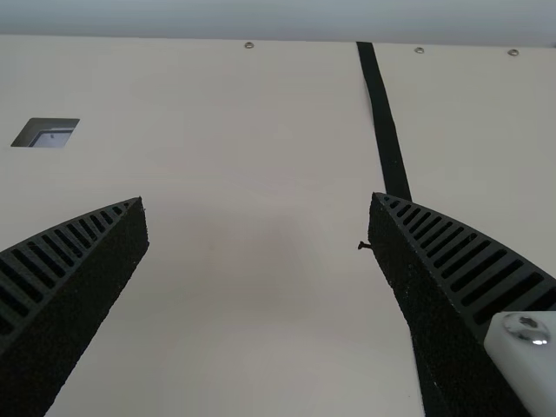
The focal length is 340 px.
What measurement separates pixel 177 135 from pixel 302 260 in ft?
0.69

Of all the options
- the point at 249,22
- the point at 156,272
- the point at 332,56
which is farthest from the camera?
the point at 249,22

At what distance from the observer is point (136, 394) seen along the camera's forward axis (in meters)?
0.24

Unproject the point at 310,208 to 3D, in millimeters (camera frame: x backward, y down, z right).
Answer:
(-333, 1, 31)

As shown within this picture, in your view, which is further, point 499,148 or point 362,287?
point 499,148

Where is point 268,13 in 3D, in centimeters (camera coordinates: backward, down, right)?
(-52.5, -30.2, -1.5)

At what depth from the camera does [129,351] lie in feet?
0.83

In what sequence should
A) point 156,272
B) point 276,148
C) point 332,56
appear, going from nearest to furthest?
point 156,272
point 276,148
point 332,56

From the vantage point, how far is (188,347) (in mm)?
256

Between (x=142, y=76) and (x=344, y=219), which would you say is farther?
(x=142, y=76)

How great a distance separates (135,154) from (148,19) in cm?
29.4

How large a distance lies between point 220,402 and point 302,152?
25.3cm

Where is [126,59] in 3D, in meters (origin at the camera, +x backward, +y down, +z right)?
(-0.488, -0.214, -0.220)

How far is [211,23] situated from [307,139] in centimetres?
29.6

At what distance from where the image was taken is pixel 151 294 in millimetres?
281

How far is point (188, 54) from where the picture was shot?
0.50 meters

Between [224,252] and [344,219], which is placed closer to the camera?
[224,252]

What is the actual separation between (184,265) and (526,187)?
1.153 ft

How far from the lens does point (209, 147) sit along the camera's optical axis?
0.38 metres

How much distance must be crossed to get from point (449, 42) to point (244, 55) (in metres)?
0.33

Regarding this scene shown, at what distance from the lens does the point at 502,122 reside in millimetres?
412

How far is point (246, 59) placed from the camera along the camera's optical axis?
0.49 m

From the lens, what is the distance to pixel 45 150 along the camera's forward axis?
378 millimetres
